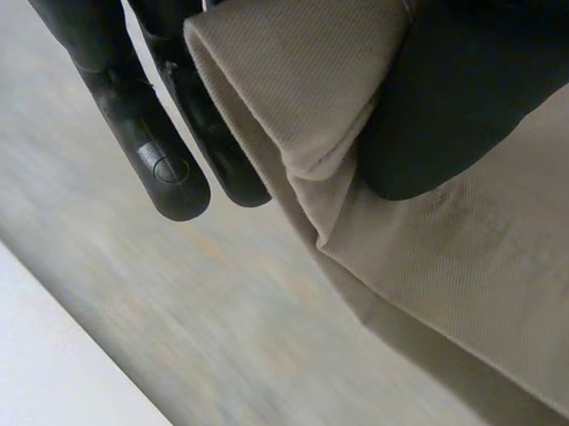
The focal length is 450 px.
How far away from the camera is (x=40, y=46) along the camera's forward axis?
75.2 centimetres

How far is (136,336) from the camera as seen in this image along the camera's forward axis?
0.67 meters

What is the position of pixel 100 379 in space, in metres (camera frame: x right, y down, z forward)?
(-0.268, 0.243, 0.667)

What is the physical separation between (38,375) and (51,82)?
1.489 ft

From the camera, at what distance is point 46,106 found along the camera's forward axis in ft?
2.43

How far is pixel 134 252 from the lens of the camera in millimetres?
680

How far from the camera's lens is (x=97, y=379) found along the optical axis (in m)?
0.67

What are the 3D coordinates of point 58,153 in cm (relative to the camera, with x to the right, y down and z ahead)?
(-36.0, -9.5, 72.9)

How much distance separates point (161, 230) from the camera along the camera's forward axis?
2.201 feet

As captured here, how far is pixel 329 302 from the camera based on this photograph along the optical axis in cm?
59.5

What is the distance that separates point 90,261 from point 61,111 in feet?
0.81

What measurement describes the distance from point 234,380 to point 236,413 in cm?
4.4

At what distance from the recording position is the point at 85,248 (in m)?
0.71

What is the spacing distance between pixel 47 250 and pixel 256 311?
0.36 meters

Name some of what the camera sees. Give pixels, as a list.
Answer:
- shorts (311,80)
